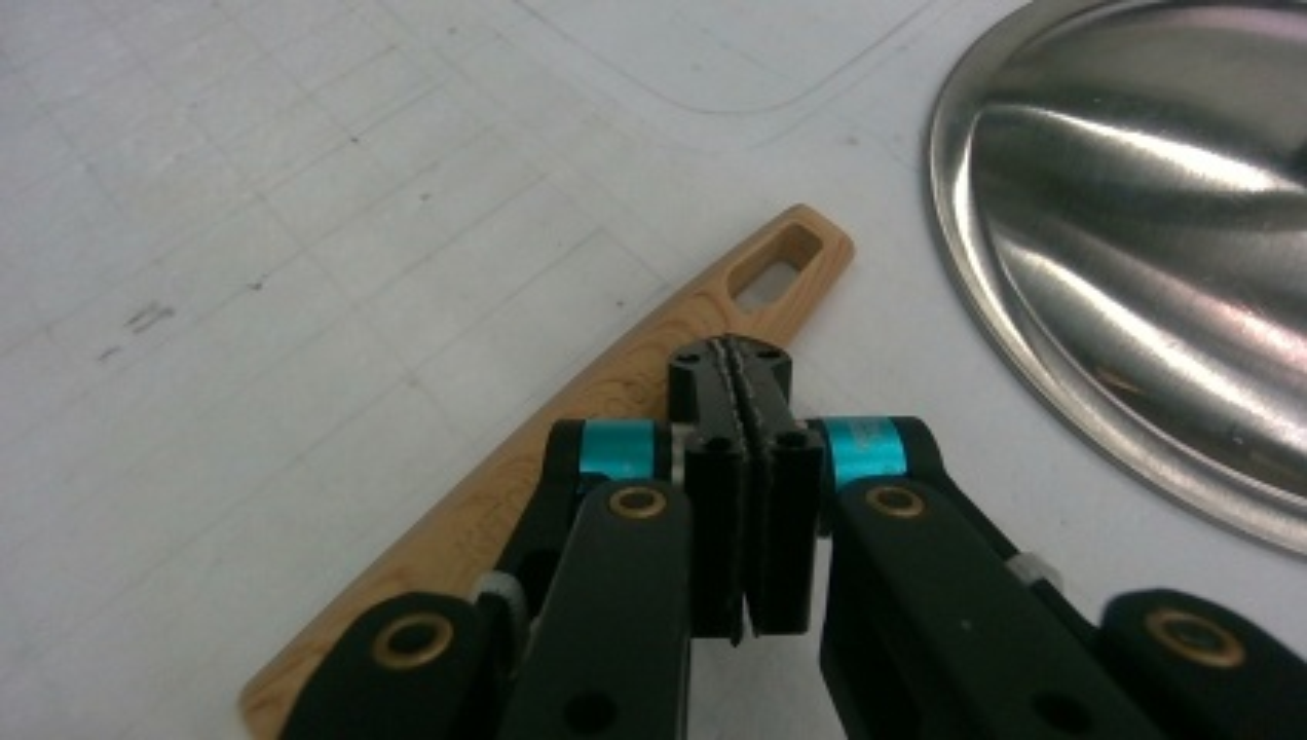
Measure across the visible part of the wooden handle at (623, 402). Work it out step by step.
Physical size ≈ 12.6 cm
Edge pixels: (240, 703), (839, 233)
Size in pixels = √((839 − 240)² + (703 − 233)²) = 761 px
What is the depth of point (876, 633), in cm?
6.0
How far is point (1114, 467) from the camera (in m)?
0.113
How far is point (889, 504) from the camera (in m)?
0.069
